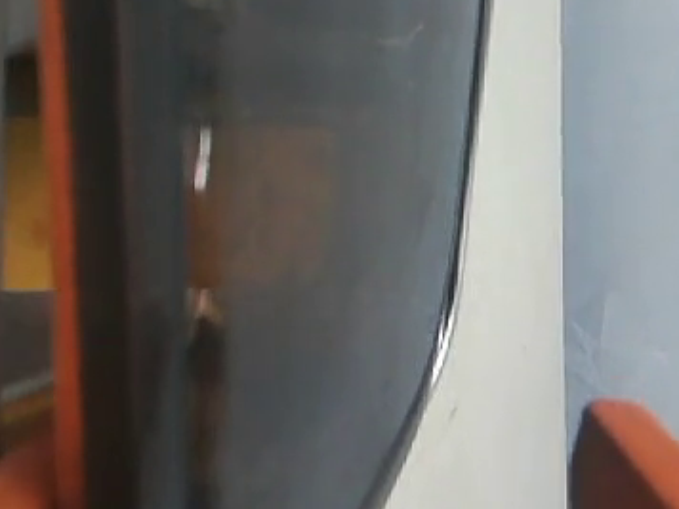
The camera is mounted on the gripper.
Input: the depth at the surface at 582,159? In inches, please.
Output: The surface at 582,159 lies at roughly 23.5 inches from the camera.
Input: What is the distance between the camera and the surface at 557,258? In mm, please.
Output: Looking through the camera, the surface at 557,258 is about 577 millimetres away.
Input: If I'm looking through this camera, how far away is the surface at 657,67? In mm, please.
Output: In camera coordinates, the surface at 657,67 has a depth of 547 millimetres.
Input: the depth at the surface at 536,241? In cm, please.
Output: The depth of the surface at 536,241 is 53.0 centimetres.
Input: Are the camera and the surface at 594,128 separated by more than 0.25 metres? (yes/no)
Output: Yes.
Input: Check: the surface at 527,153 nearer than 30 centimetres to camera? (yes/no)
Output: No.
